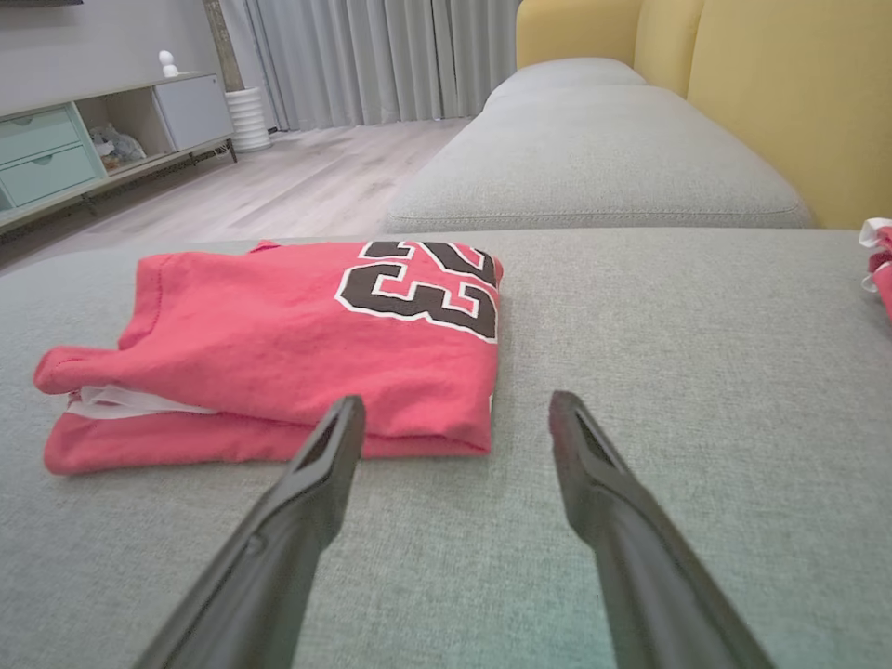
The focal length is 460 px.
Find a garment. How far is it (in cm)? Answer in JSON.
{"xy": [282, 328], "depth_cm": 19.7}
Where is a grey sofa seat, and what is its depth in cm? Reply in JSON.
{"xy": [852, 500], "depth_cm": 15.7}
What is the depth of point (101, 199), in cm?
241.2
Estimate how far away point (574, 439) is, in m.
0.091
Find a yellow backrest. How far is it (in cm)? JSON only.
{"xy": [877, 91], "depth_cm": 45.4}
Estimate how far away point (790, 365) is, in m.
0.213
